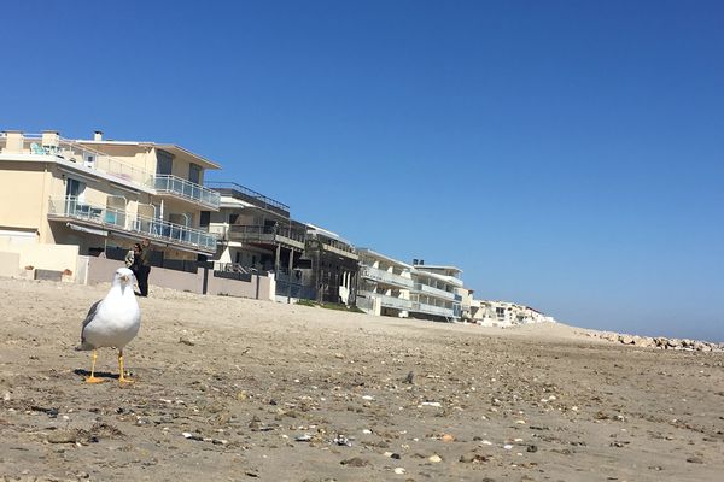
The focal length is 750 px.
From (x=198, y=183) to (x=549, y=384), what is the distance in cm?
5188

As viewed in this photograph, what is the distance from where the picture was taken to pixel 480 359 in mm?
18594

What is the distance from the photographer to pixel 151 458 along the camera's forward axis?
534cm

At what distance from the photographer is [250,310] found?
24.0m

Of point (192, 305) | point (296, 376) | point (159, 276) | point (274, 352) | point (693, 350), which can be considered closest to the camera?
point (296, 376)

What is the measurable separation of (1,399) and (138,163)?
50.4 meters

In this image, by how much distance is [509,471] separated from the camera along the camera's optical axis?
236 inches

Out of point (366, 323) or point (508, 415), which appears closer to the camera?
point (508, 415)

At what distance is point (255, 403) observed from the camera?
8.30 m

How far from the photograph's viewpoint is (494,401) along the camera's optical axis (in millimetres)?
10266

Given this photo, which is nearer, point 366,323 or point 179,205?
point 366,323

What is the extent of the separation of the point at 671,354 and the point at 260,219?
43.5 meters

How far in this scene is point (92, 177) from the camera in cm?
4550

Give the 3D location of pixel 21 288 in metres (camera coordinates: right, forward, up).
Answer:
(-9.12, 20.03, -1.27)

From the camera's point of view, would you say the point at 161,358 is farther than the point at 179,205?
No

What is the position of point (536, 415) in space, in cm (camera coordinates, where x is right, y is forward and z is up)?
(220, 945, -220)

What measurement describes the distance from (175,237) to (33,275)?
70.0 feet

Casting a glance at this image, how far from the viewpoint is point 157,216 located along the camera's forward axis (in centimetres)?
5444

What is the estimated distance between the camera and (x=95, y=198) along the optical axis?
46.1 meters

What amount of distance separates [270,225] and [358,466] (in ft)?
217

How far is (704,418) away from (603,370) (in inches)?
344

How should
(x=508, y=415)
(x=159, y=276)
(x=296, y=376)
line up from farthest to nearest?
(x=159, y=276), (x=296, y=376), (x=508, y=415)

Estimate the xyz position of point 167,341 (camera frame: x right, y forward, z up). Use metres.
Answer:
(-3.46, 13.30, -1.79)
